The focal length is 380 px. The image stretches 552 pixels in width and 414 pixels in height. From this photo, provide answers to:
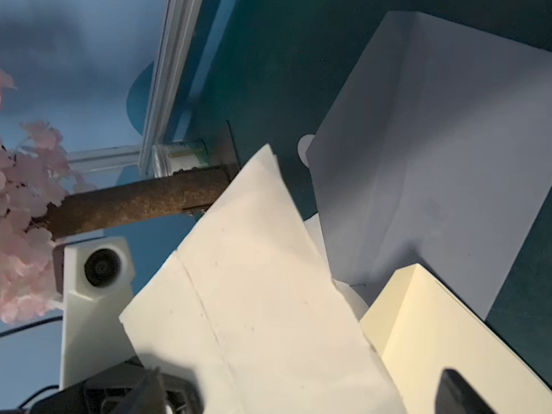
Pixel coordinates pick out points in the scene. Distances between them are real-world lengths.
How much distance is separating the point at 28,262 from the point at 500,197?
0.451 m

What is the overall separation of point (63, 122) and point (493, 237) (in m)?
0.700

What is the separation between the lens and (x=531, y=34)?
17.2 centimetres

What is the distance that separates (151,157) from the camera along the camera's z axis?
0.804 m

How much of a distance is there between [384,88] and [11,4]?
422 mm

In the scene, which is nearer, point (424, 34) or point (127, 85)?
point (424, 34)

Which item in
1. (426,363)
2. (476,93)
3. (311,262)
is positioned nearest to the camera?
(311,262)

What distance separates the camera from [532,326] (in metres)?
0.202

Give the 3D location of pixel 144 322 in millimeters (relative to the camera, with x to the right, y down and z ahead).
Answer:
(-61, 50, 186)

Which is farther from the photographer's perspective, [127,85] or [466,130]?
[127,85]

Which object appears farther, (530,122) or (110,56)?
(110,56)

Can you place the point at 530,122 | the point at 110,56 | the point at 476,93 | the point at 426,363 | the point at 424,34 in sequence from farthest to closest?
the point at 110,56 → the point at 426,363 → the point at 424,34 → the point at 476,93 → the point at 530,122

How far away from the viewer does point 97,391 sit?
205 millimetres

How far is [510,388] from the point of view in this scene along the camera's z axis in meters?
0.220

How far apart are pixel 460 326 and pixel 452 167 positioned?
0.096m

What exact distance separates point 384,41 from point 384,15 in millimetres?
29

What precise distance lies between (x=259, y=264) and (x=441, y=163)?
14.5 centimetres

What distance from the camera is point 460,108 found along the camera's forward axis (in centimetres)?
21.3

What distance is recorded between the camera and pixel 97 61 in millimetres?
552

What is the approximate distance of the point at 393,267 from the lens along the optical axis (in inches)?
11.46

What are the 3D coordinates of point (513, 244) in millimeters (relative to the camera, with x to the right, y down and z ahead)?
(128, 18, 202)

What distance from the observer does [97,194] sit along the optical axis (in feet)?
1.713

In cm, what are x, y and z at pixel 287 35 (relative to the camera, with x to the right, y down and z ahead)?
(1.2, -15.9, 36.9)
